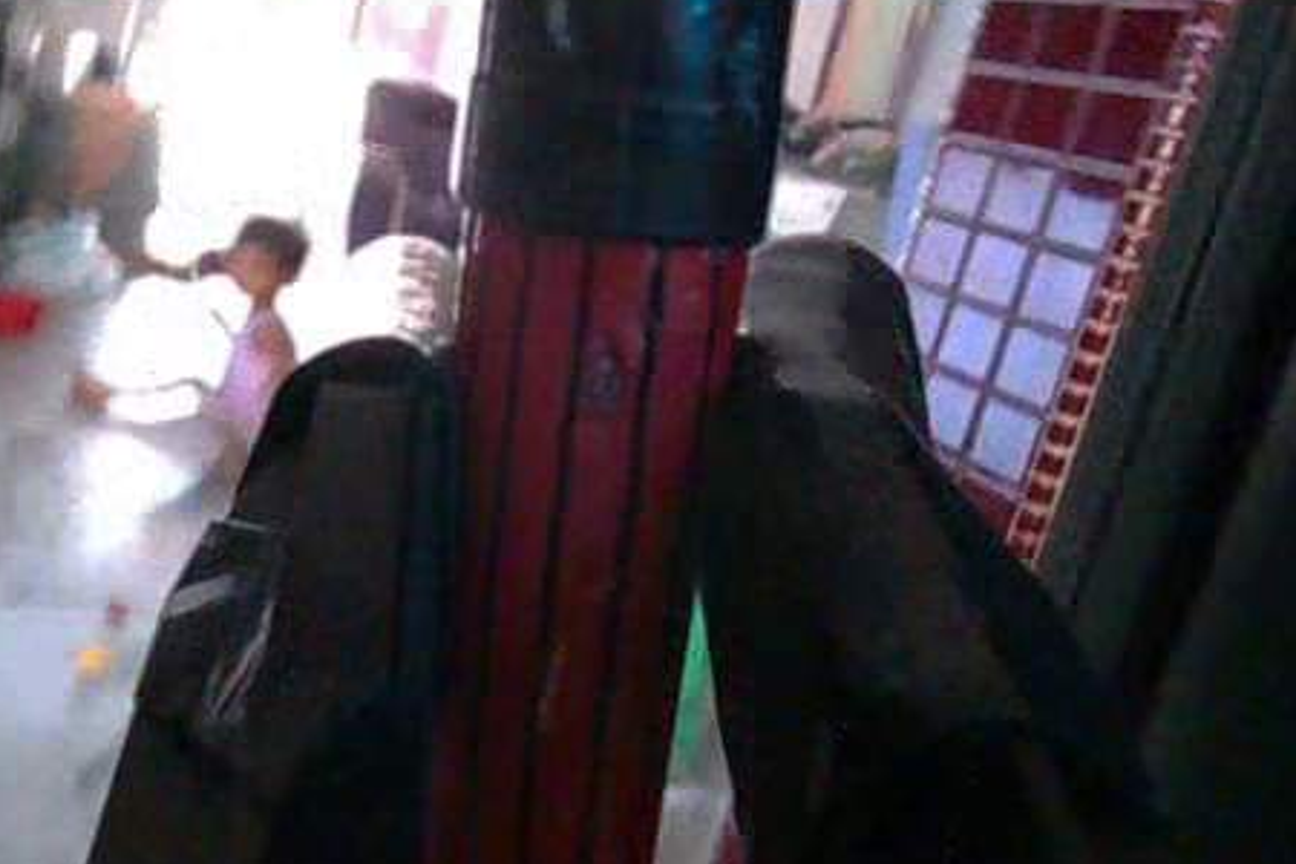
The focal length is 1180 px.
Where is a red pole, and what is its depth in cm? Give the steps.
Pixel: (623, 139)
Edge pixels: (466, 265), (738, 300)
Size in pixels = √((738 − 466)² + (300 − 265)²) = 274 px
Real size ≈ 1.9 cm
Distance = focal length × real size ÷ size in pixels = 1180 × 1.9 ÷ 274 = 8.2 cm
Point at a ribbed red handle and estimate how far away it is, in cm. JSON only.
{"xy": [597, 347], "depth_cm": 8.0}
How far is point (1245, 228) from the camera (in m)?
0.654
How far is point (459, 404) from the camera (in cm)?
8.3
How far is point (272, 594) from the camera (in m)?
0.069
